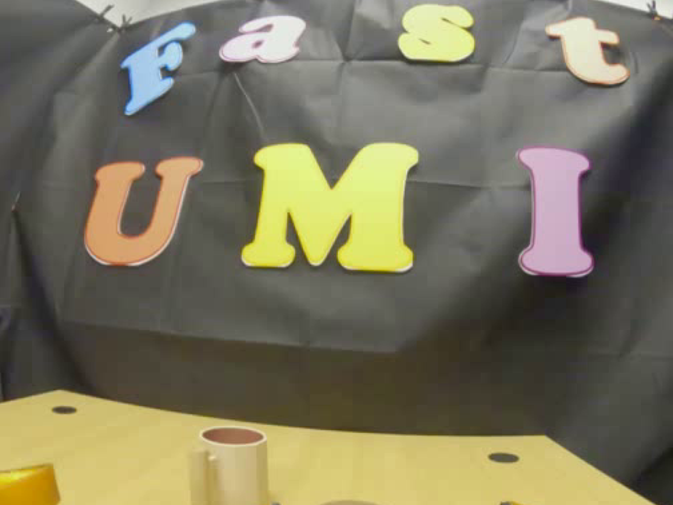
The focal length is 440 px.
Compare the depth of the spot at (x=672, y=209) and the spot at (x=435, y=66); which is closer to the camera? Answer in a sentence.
Of the spot at (x=672, y=209) and the spot at (x=435, y=66), nearest the camera position is the spot at (x=672, y=209).

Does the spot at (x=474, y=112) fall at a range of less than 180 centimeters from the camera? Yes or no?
yes

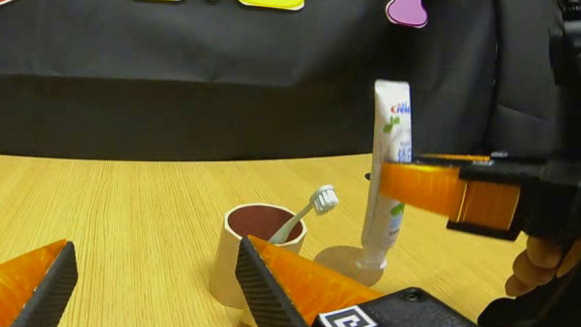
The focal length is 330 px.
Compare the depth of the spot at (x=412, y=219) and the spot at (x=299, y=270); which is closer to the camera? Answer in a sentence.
Of the spot at (x=412, y=219) and the spot at (x=299, y=270), nearest the camera position is the spot at (x=299, y=270).

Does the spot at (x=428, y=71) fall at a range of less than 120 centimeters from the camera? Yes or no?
yes

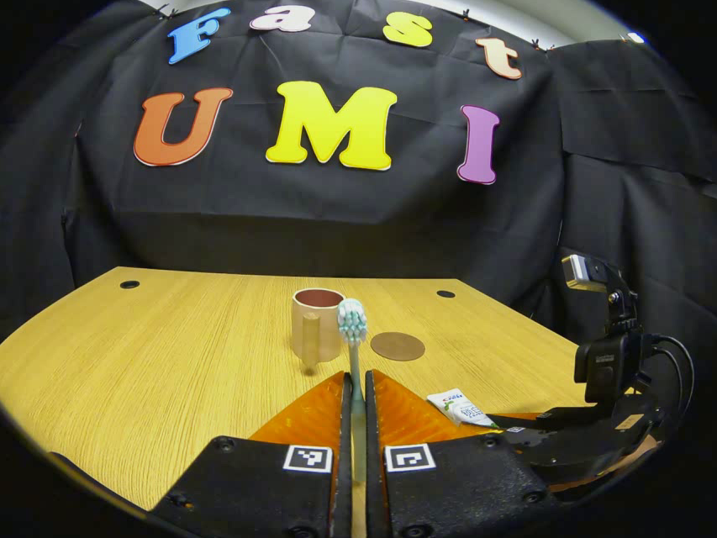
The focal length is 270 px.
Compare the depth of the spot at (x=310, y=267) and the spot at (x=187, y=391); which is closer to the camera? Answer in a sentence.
Of the spot at (x=310, y=267) and the spot at (x=187, y=391), nearest the camera position is the spot at (x=187, y=391).

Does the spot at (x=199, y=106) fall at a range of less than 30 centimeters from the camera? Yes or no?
no

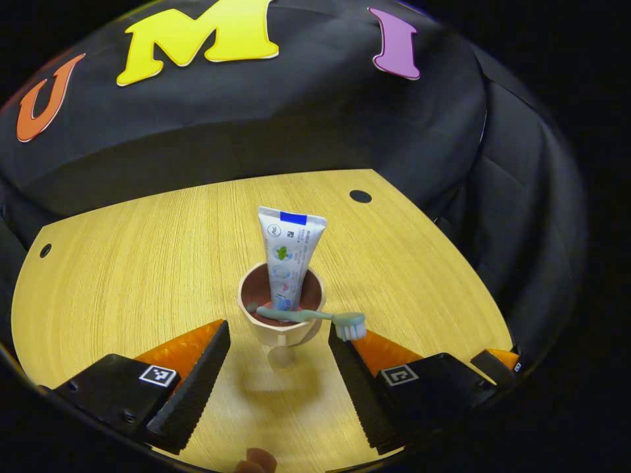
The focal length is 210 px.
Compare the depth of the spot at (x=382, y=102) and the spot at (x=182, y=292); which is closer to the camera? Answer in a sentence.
Of the spot at (x=382, y=102) and the spot at (x=182, y=292), nearest the camera position is the spot at (x=182, y=292).

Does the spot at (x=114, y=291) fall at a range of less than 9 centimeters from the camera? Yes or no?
no

